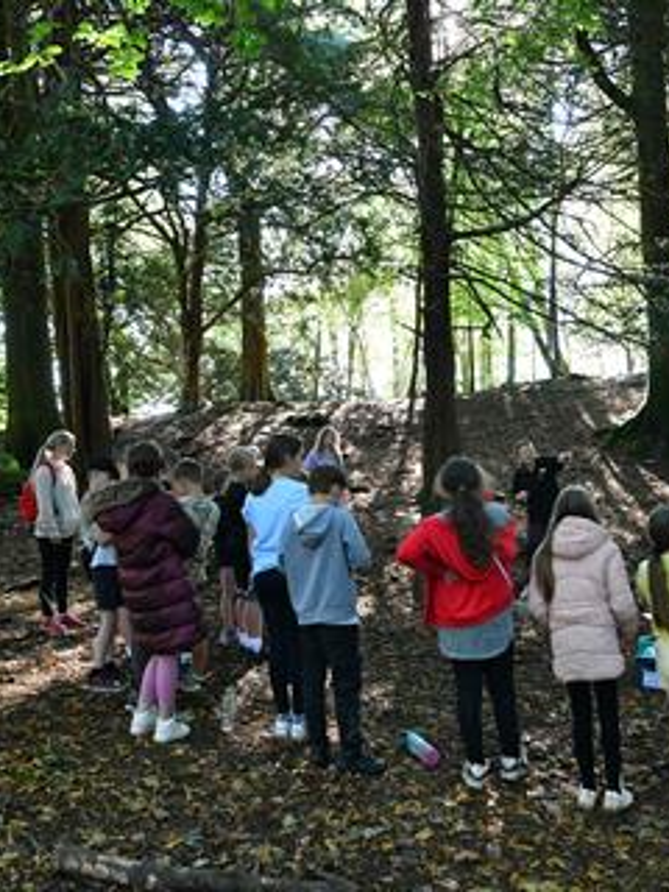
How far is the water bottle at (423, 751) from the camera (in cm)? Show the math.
Edges: (401, 733), (439, 764)
Real size: about 29.6 cm
Size in the image = sqrt((439 - 401)^2 + (764 - 733)^2) = 49 px
Focal length: about 990 px
Distance = focal length * real size / size in the image = 990 * 29.6 / 49 = 598.0 cm
